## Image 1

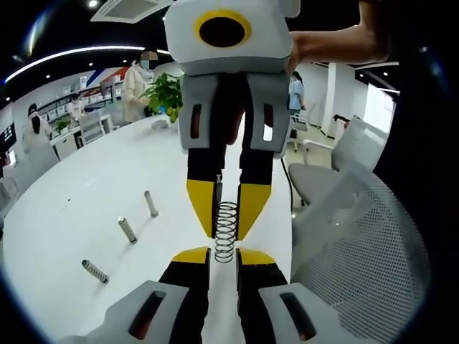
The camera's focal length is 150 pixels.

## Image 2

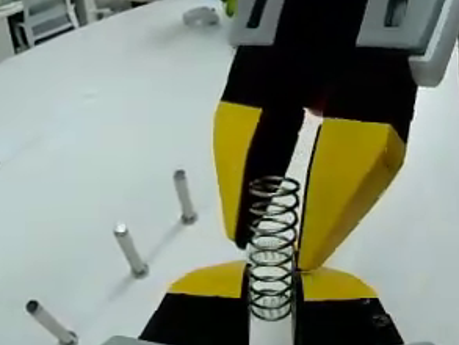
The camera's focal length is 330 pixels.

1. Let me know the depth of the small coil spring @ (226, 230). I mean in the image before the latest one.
approximately 11.4 cm
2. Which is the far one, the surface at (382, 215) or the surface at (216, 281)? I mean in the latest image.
the surface at (382, 215)
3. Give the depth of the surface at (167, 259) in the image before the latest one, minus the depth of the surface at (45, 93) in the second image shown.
-40.3 cm
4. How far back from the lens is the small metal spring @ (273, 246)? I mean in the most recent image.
approximately 11.0 cm
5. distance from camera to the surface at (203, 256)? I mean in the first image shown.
approximately 8.9 cm
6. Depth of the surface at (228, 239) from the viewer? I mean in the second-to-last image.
approximately 11.2 cm
